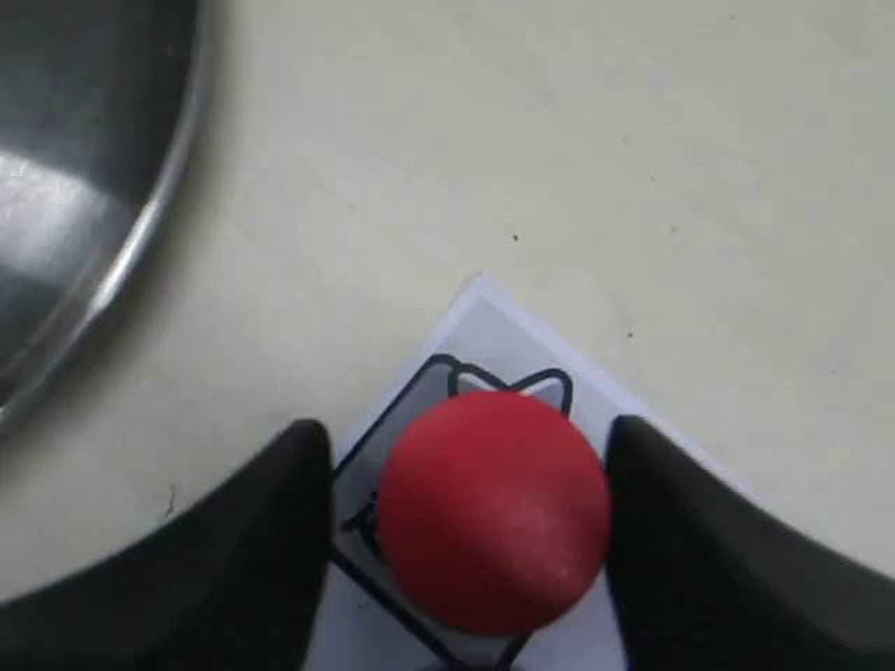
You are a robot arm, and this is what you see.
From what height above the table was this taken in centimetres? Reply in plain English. The camera is 15.8 centimetres above the table.
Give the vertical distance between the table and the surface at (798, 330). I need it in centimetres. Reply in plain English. The surface at (798, 330) is 0.0 centimetres above the table.
